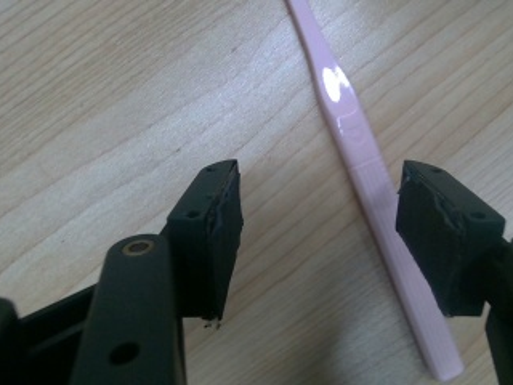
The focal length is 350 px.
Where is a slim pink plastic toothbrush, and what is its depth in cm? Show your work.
Position in the image: (342, 108)
Endpoints: (358, 194), (391, 180)
Apparent size = sqrt((391 - 358)**2 + (194 - 180)**2) = 36 px
True size ~ 1.3 cm
Depth = focal length * true size / apparent size = 350 * 1.3 / 36 = 12.6 cm
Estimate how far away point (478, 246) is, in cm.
7.2
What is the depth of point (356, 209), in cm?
12.9
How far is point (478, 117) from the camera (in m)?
0.13
